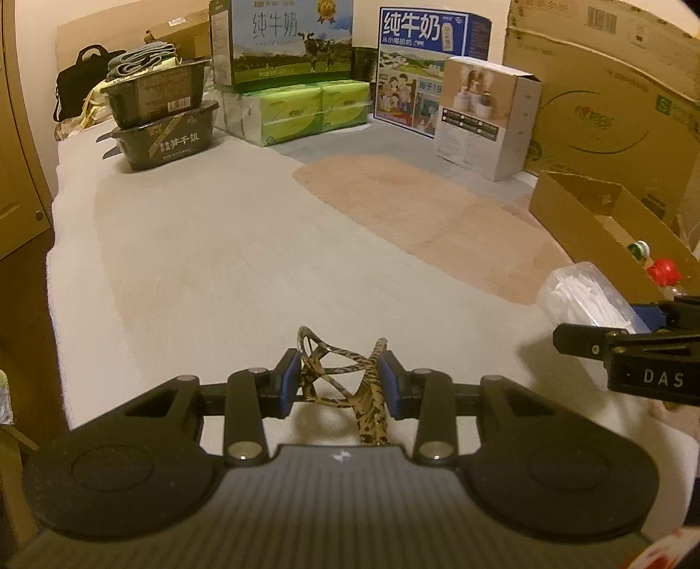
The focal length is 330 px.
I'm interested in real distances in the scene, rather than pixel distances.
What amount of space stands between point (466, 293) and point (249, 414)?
0.24 m

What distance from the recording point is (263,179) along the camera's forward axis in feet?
1.42

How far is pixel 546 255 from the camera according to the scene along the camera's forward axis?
329 mm

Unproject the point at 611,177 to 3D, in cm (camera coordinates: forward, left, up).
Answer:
(39.6, -46.5, 17.3)

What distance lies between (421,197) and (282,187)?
18.2cm

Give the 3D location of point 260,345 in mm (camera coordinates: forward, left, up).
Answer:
(231, 59, -49)

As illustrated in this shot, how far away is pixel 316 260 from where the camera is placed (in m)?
0.30

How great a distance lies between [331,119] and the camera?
1.925 ft

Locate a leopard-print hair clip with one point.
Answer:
[346,377]

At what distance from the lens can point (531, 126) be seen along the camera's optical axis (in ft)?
1.51

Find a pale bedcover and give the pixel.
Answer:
(210, 245)

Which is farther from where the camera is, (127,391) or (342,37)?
(342,37)

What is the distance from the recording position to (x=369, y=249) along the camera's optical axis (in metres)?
0.32

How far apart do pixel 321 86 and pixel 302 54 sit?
0.08 metres

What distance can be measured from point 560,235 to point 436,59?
408mm

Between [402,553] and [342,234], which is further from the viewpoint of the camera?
[342,234]

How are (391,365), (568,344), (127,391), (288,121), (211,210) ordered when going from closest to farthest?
(391,365) < (568,344) < (127,391) < (211,210) < (288,121)

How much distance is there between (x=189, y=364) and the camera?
8.39 inches

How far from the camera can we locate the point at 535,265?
31.3 centimetres
